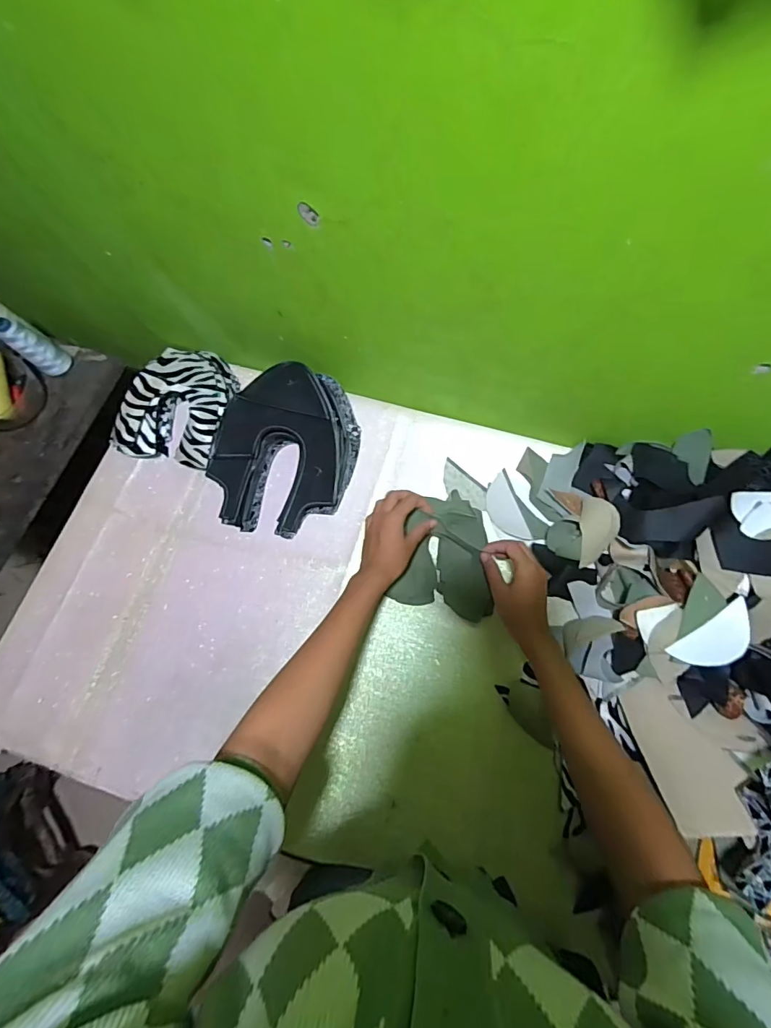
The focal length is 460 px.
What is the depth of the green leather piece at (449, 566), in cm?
62.9
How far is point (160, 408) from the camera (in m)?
0.661
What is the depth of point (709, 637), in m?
0.520
